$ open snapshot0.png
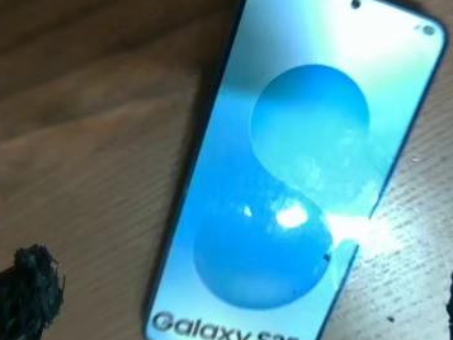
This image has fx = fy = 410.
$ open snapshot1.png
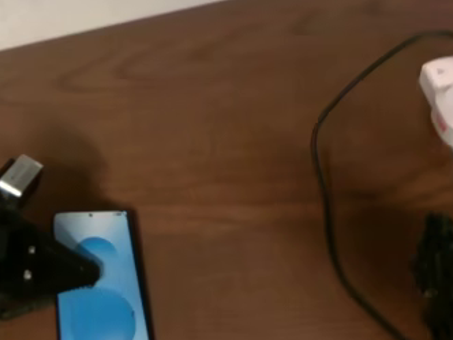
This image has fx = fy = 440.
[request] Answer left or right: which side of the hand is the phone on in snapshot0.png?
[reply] right
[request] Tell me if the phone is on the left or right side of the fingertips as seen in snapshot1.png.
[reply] left
